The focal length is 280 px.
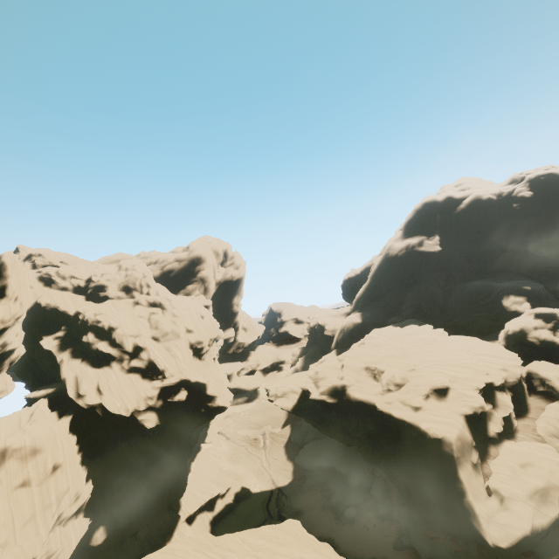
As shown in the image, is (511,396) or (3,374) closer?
(511,396)

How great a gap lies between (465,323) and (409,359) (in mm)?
20098

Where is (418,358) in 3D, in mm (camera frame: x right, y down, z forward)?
(20685, 11737, 41500)

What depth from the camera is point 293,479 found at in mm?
50531

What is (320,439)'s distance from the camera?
171ft

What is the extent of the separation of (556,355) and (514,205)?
35.7 m

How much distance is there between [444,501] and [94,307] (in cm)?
5717

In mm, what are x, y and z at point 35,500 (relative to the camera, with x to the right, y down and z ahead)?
(-24907, 22501, 28516)

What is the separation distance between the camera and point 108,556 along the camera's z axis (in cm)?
3378

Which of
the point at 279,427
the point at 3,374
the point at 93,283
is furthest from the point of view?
the point at 279,427

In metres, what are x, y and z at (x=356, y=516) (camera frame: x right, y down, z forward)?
(9.91, 30.41, 35.84)

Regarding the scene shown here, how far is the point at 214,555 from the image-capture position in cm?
2127

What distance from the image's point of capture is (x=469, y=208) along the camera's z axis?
68000 mm

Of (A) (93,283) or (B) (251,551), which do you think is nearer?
(B) (251,551)

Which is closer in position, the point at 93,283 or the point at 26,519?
the point at 26,519

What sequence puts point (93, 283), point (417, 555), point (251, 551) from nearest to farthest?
point (251, 551) < point (417, 555) < point (93, 283)

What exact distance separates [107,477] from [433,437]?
128ft

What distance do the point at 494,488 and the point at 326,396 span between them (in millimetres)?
19715

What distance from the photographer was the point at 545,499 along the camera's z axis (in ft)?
82.3

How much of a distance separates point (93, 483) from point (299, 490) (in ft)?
103

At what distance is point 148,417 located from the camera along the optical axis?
126 feet

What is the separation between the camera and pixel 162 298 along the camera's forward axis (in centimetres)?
5425

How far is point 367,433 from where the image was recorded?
3644 cm
